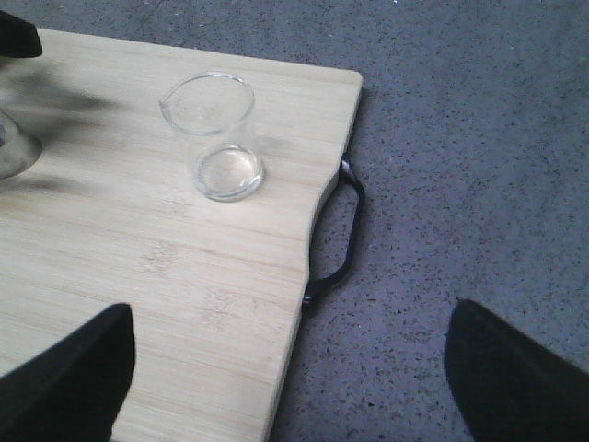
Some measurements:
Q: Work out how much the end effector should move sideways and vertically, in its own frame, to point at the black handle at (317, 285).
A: Right: 1.2 cm, down: 5.1 cm.
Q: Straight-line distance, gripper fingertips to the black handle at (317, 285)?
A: 12.5 cm.
